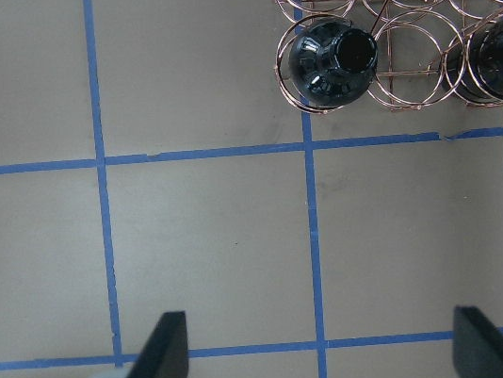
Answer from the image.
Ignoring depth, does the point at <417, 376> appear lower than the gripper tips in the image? Yes
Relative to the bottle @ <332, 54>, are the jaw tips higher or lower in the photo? Lower
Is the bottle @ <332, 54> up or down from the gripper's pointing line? Up
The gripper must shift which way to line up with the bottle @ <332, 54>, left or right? Right
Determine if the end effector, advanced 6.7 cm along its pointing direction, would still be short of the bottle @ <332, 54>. Yes
